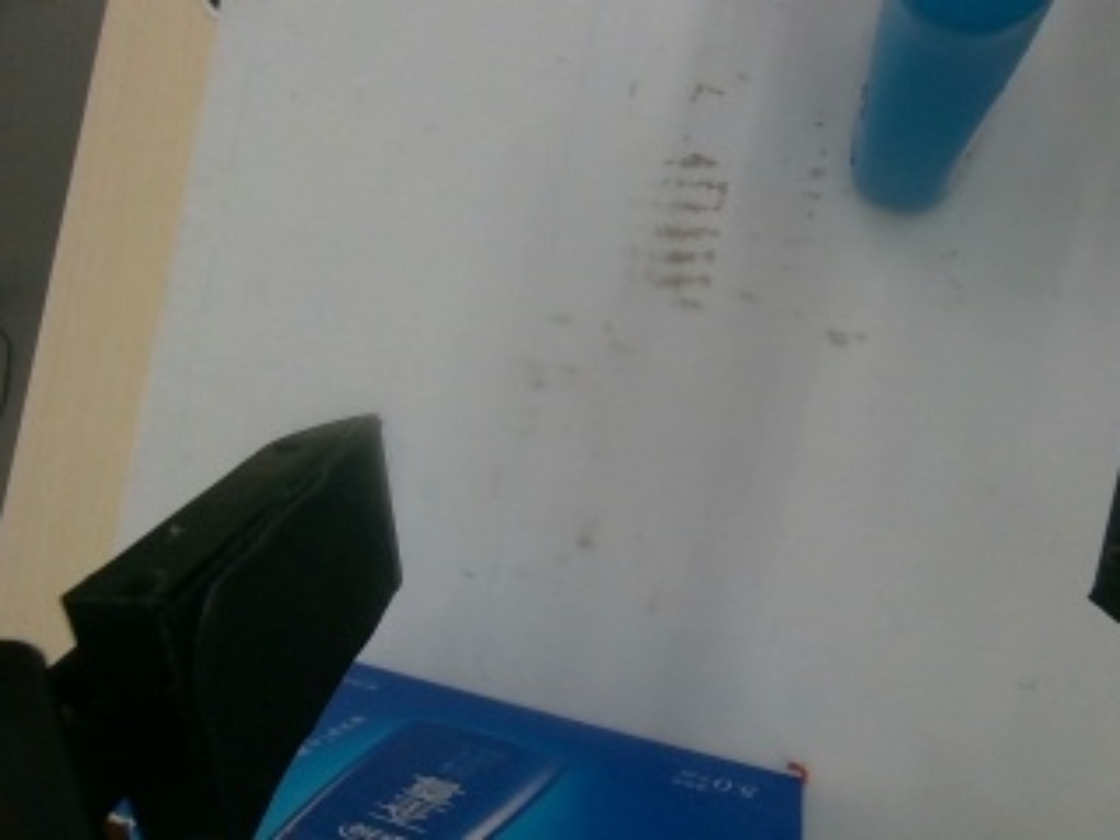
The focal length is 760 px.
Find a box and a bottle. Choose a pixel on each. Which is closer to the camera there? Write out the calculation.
Box: pixel (435, 761), depth ≈ 27.2 cm
Bottle: pixel (950, 43), depth ≈ 20.2 cm
Compare the depths: 20.2 < 27.2
Answer: bottle
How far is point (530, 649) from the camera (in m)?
0.344
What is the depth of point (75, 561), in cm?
40.6
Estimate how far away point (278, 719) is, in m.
0.071
